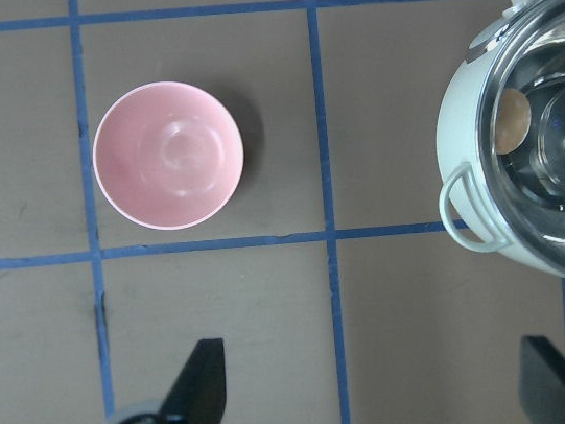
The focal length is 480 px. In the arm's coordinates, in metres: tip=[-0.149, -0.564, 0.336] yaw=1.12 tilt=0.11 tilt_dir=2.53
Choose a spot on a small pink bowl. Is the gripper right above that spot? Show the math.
Small pink bowl: at (167, 155)
Spot straight below the gripper: (338, 232)
Error right in the image ≈ -0.171 m
Error up in the image ≈ 0.080 m
Image right, in the arm's axes = (cos(yaw), sin(yaw)) = (cos(1.12), sin(1.12)) = (0.436, 0.900)
Image up, in the arm's axes = (-sin(yaw), cos(yaw)) = (-0.900, 0.436)
Move = error right × image right + error up × image up = -0.171 × (0.436, 0.900) + 0.080 × (-0.900, 0.436) = (-0.147, -0.119) m
Target = tip + move = (-0.149, -0.564) + (-0.147, -0.119) = (-0.296, -0.683) m
Length of the move = √((-0.147)² + (-0.119)²) = 0.189 m
Lined up (within 0.02 m)? 0.189 ≥ 0.02, so no
